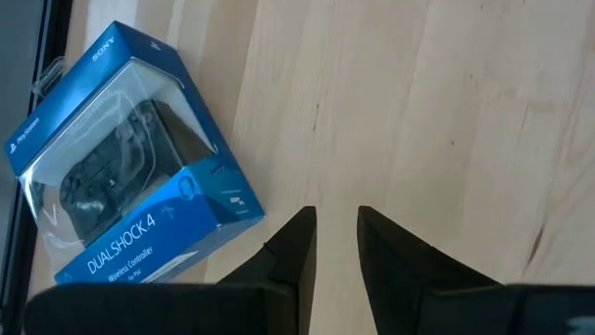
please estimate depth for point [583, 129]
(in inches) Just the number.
7.8
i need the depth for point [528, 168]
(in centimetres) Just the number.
20.7
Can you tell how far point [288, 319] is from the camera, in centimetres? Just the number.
5.4
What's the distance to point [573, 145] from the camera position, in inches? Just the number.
7.8
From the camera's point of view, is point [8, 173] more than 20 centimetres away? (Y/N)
Y
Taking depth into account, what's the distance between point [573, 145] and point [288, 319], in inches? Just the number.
9.2
